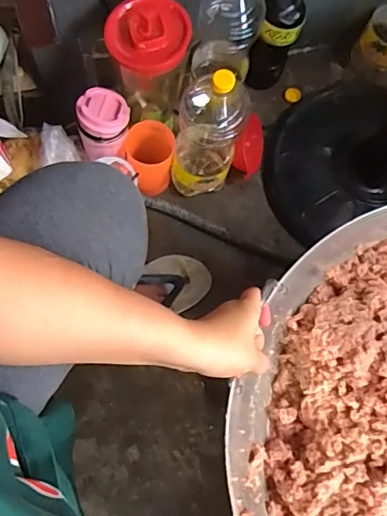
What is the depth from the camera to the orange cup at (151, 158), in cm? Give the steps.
Edge pixels: (149, 119), (149, 196)
Actual span across the view ≈ 13.7 cm
Apparent span = 196 - 119 = 77 px
Focal length ≈ 490 px
Distance from the camera = focal length · actual span / apparent span = 490 · 13.7 / 77 = 87.2 cm
